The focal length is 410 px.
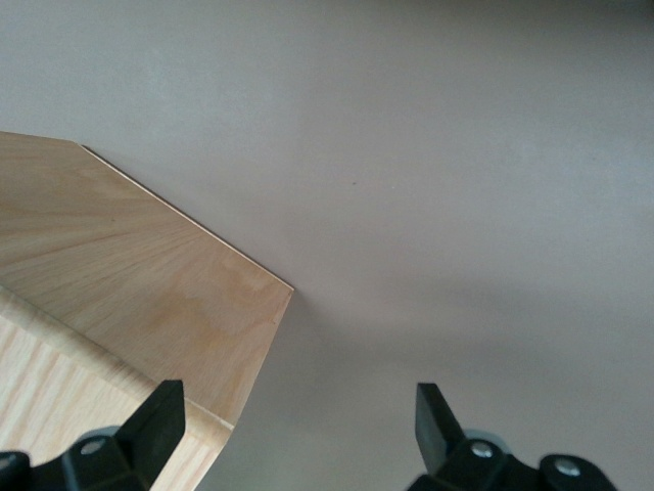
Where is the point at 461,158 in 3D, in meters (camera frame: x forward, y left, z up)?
(0.494, -0.156, 0.103)

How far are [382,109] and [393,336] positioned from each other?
29.8cm

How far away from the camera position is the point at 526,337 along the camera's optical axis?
0.545 meters

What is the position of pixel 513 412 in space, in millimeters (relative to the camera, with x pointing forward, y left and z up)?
(580, -256, -242)

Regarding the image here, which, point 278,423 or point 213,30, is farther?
point 278,423

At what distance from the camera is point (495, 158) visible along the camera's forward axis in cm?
49.1

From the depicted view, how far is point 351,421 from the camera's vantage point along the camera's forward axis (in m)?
0.605

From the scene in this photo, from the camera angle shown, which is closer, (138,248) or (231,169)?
(138,248)

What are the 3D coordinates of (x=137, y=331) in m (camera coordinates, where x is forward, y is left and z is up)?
(0.270, 0.130, -0.059)

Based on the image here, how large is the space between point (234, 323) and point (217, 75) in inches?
11.98

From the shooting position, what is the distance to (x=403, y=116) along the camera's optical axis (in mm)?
489

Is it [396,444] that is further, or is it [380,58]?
[396,444]

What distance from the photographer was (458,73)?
472 mm

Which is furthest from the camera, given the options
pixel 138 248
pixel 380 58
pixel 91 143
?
pixel 91 143

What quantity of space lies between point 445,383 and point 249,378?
35.5 cm

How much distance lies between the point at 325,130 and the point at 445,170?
0.155 m

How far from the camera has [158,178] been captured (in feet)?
1.723

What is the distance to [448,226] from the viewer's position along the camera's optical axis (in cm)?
51.5

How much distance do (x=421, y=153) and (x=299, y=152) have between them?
150mm

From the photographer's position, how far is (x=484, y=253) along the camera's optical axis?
1.706 ft

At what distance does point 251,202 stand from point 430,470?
17.66 inches

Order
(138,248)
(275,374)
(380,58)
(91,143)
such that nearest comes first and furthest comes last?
1. (138,248)
2. (380,58)
3. (91,143)
4. (275,374)

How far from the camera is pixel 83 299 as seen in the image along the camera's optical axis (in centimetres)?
27.0
